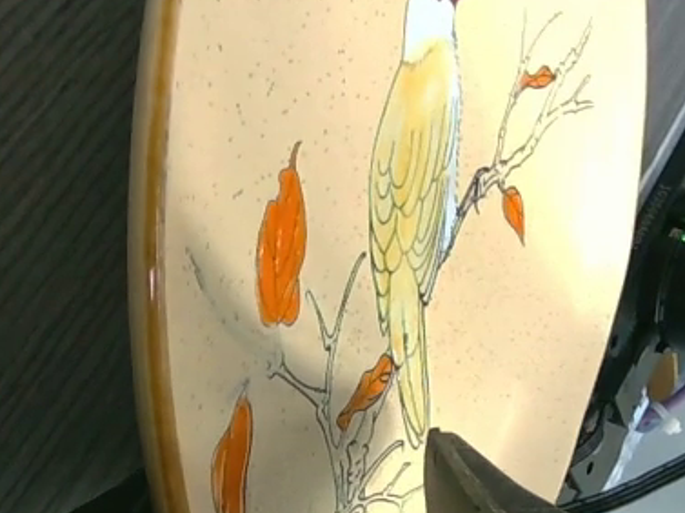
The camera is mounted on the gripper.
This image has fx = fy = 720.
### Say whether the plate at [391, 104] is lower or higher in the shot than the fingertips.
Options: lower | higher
higher

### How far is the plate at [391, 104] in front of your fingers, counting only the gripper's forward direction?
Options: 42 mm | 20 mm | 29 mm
42 mm

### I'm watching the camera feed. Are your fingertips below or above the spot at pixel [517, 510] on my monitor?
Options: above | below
above

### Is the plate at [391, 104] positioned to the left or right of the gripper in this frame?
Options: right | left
right

